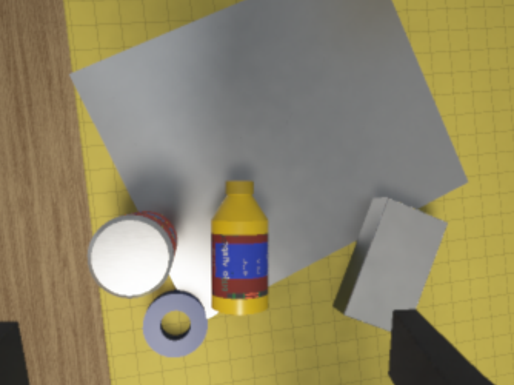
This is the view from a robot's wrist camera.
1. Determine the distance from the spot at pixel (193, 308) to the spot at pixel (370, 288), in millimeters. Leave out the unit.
190
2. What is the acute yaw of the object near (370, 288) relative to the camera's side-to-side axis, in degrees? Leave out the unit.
69
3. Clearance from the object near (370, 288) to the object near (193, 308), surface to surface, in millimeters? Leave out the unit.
144
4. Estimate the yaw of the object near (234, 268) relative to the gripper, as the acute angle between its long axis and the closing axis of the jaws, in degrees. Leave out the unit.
88
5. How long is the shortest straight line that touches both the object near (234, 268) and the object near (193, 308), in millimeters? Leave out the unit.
10
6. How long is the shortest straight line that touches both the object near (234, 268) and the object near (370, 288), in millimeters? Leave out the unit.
82
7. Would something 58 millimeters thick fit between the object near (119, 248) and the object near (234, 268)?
Nope.
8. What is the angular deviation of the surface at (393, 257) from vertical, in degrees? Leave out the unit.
90
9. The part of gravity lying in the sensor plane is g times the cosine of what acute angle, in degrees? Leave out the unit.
80
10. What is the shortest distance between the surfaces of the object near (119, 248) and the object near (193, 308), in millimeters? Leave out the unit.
26
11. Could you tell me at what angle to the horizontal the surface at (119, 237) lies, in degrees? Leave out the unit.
0
